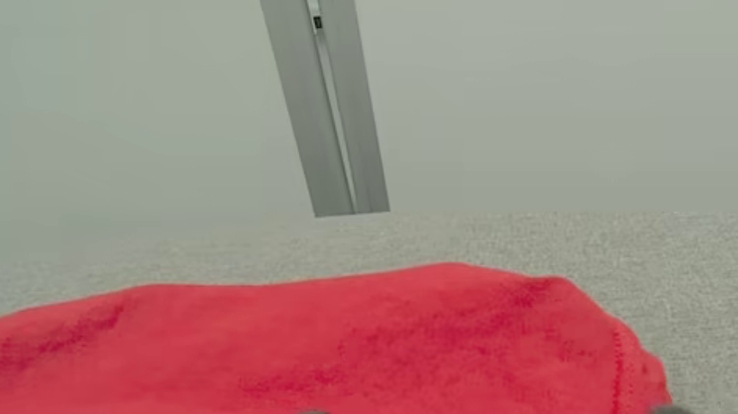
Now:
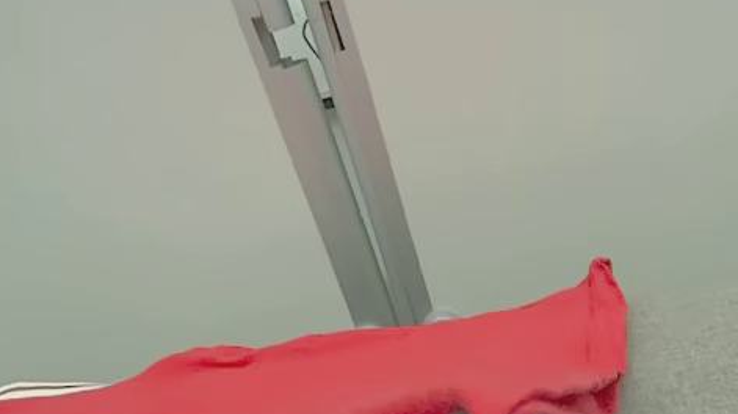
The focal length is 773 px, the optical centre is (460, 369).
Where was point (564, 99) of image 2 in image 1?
[529, 28]
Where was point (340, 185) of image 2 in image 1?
[316, 85]
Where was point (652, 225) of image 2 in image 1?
[594, 154]
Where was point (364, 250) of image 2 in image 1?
[332, 149]
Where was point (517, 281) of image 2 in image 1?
[469, 194]
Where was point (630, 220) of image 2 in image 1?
[576, 148]
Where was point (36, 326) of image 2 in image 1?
[7, 192]
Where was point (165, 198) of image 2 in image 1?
[148, 78]
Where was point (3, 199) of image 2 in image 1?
out of view
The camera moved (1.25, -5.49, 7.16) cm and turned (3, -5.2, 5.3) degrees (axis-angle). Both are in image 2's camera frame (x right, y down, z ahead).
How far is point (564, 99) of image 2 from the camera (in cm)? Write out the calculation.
In image 1: (529, 28)
Lens distortion: small
Without the rotation = (529, 28) rotated by (-3, 5.2, -5.3) degrees = (568, 64)
Disparity in y = 64 - 99 = -35 px
Pixels from centre = 64 - 369 = -305 px
Depth = (focal length × move down - pixels from centre × move ahead) / disparity = (773 × (-5.49) - (-305) × 7.16) / (-35) = (-4243.77 - (-2183.8)) / (-35) = -2059.97 / (-35) = 58.9 cm
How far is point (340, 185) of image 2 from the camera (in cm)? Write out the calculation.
In image 1: (316, 85)
Lens distortion: small
Without the rotation = (316, 85) rotated by (-3, 5.2, -5.3) degrees = (366, 144)
Disparity in y = 144 - 185 = -41 px
Pixels from centre = 144 - 369 = -225 px
Depth = (focal length × move down - pixels from centre × move ahead) / disparity = (773 × (-5.49) - (-225) × 7.16) / (-41) = (-4243.77 - (-1611)) / (-41) = -2632.77 / (-41) = 64.2 cm
